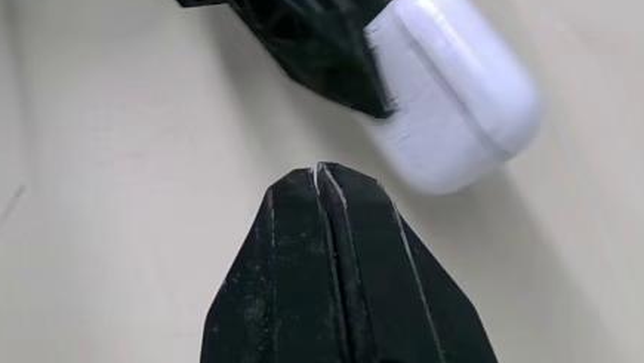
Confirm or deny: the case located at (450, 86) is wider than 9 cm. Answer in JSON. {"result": false}
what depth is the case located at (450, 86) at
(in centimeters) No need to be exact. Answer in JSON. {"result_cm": 14}
